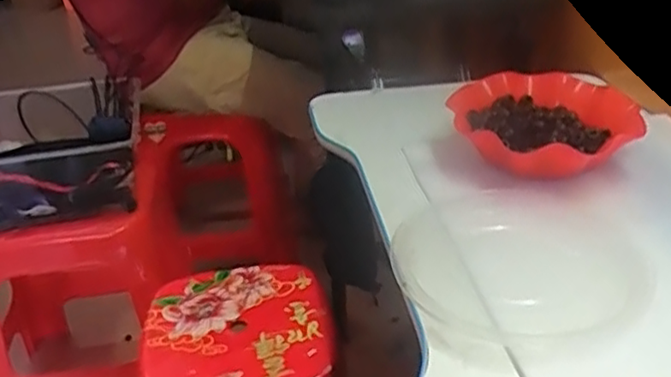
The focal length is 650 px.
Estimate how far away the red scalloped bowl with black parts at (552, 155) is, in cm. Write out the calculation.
Endpoints: (453, 121), (646, 126)
Real span: about 24.0 cm
Span in the image = sqrt((646 - 453)^2 + (126 - 121)^2) = 193 px
Distance = focal length * real span / span in the image = 650 * 24.0 / 193 = 80.8 cm
